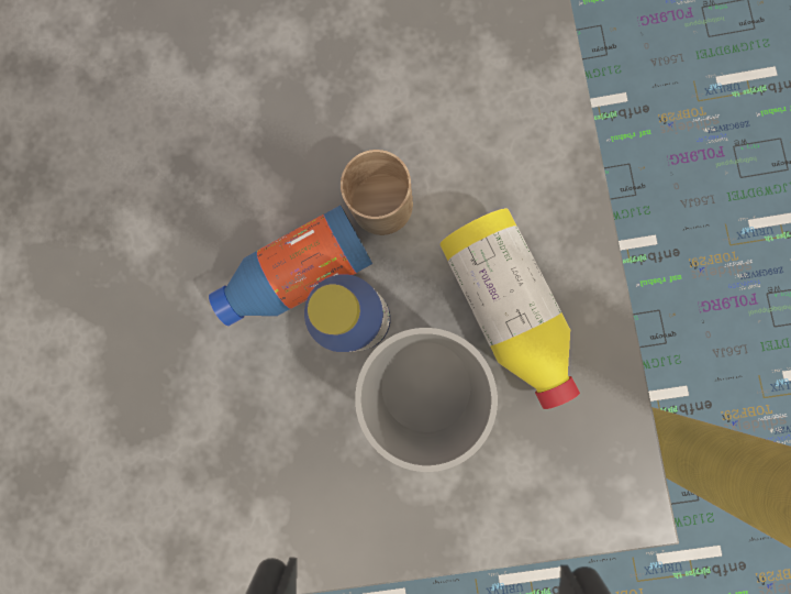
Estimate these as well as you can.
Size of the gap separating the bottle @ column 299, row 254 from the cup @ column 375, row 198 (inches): 0.2 inches
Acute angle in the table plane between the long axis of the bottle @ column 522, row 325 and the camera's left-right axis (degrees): 64 deg
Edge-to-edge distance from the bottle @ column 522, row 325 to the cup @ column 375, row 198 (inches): 1.4 inches
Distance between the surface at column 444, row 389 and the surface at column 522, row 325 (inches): 3.5 inches
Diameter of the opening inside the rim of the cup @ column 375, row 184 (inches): 1.9 inches
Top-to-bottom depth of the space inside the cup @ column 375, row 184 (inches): 2.0 inches
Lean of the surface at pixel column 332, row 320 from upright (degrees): 90 deg
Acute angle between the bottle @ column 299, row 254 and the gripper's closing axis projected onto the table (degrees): 30 deg
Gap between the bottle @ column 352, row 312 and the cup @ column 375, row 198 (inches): 1.8 inches
